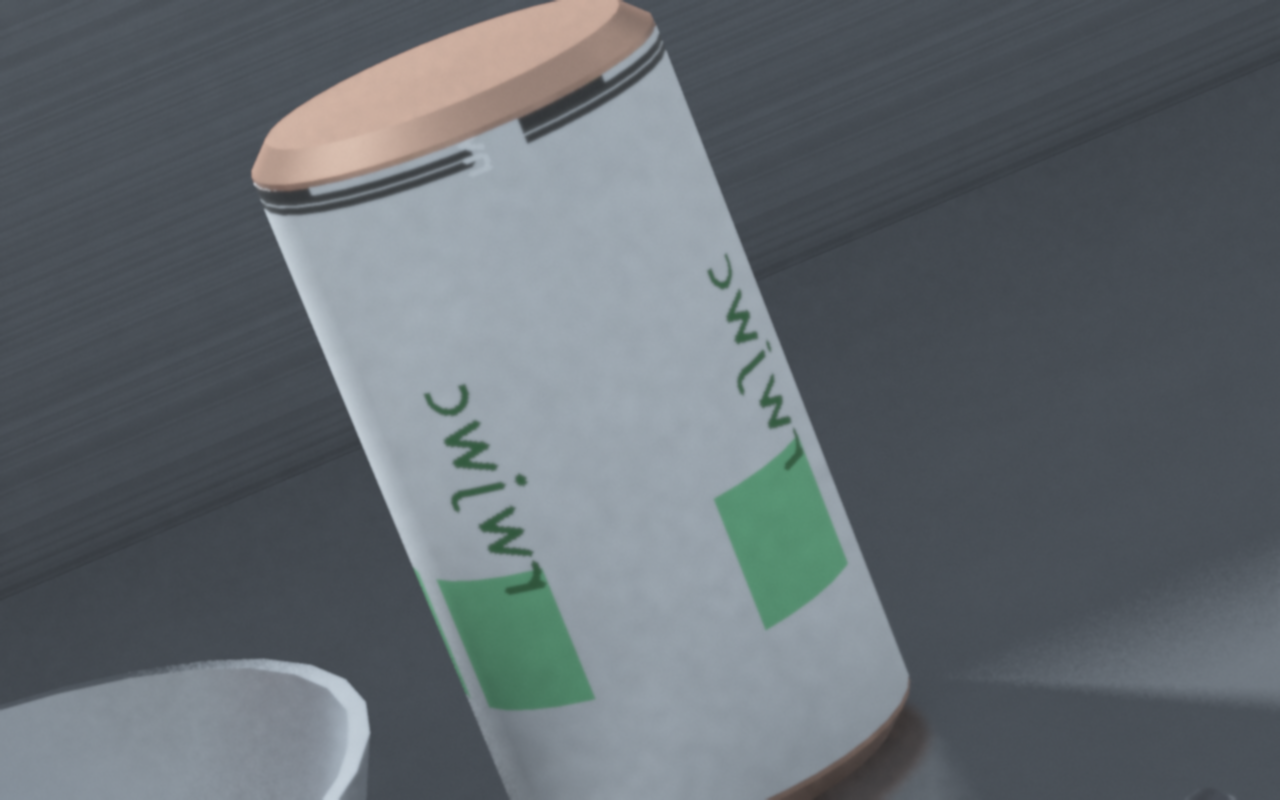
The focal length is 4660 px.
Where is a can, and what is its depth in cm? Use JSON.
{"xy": [583, 415], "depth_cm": 69.2}
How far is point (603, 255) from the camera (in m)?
0.689
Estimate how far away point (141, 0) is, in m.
1.011
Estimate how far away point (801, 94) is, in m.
1.041
